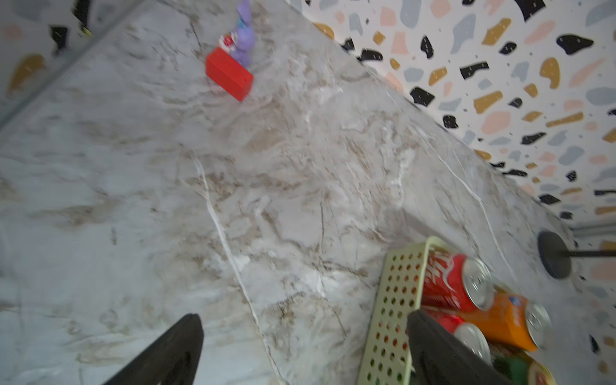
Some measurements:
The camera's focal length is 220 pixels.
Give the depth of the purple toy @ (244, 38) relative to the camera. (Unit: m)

0.290

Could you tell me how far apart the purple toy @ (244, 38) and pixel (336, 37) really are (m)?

0.225

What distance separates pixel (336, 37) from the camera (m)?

0.431

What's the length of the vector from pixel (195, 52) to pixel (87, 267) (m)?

0.285

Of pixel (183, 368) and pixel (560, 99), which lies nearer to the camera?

pixel (183, 368)

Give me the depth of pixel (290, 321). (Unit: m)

0.269

